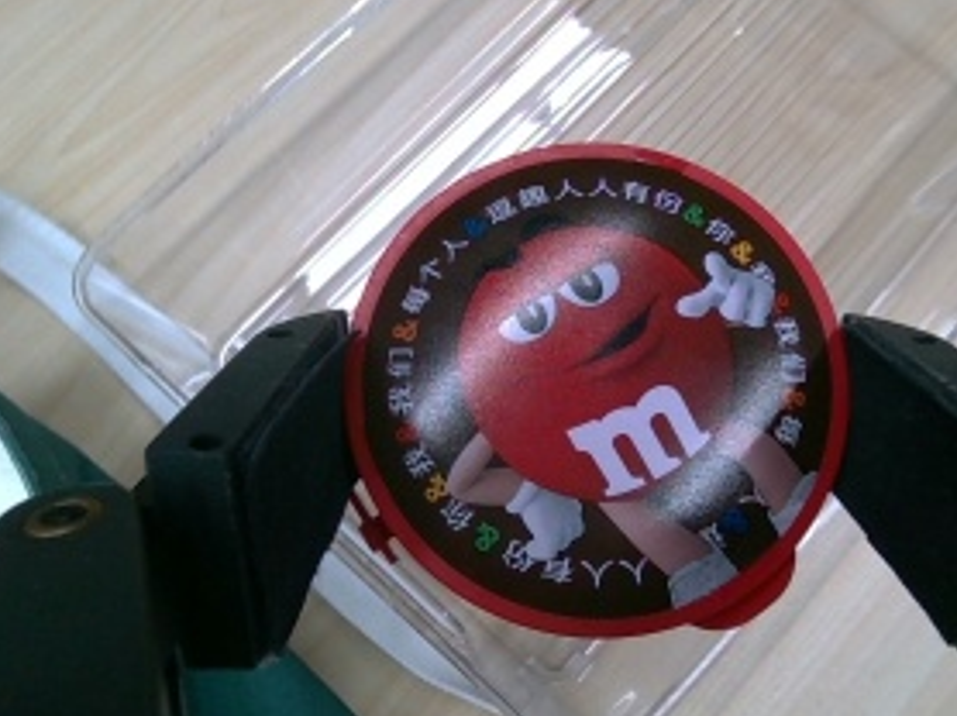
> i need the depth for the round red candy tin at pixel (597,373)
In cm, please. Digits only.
9.0
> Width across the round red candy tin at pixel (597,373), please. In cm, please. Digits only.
6.2
